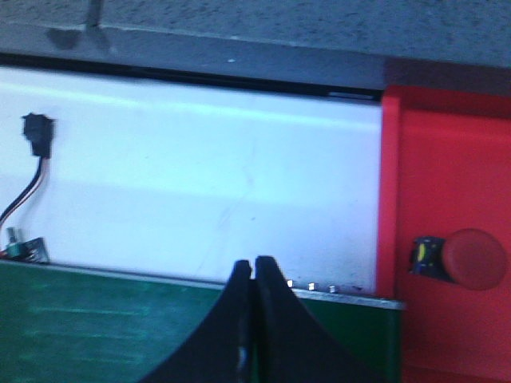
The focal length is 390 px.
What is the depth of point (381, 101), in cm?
35.2
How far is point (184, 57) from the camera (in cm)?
30.6
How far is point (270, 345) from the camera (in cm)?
7.4
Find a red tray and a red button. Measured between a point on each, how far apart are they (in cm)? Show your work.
Red tray: at (445, 140), depth ~ 34.0 cm
Red button: at (474, 258), depth ~ 24.7 cm
Difference across the image ~ 8.8 cm
Depth difference = 34.0 - 24.7 = 9.3 cm
Straight-line distance = sqrt(difference across the image**2 + depth difference**2) = sqrt(8.8**2 + 9.3**2) = 12.8 cm
